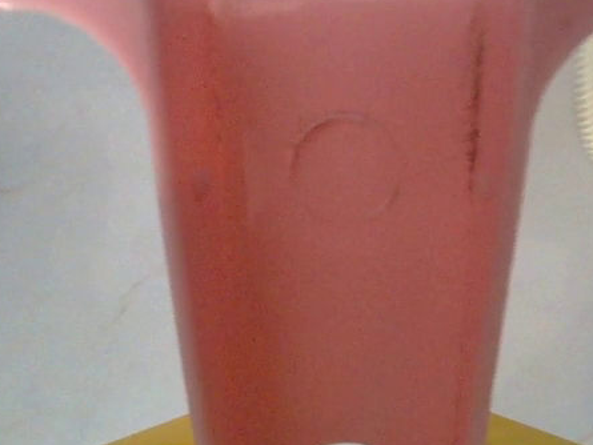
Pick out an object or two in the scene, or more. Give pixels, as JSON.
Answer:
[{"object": "flat pink dustpan", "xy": [343, 240]}]

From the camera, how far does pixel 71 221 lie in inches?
14.24

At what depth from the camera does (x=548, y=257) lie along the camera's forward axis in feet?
1.05

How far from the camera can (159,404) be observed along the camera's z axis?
1.168 feet

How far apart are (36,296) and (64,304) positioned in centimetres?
2.0

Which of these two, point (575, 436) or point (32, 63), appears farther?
point (32, 63)

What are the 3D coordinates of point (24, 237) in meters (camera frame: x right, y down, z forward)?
(-0.182, 0.010, 0.366)

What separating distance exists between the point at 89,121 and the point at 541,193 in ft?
0.98

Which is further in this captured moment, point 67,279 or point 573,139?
point 67,279

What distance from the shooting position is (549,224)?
0.32 m

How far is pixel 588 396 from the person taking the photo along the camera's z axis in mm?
317

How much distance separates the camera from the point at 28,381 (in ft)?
1.21

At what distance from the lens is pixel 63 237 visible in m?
0.36

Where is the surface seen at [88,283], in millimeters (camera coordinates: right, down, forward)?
(-138, 41, 361)

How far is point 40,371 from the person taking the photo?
36.7cm

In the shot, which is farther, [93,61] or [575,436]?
[93,61]

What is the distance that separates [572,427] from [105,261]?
1.060ft

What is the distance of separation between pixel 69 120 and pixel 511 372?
33.3 cm
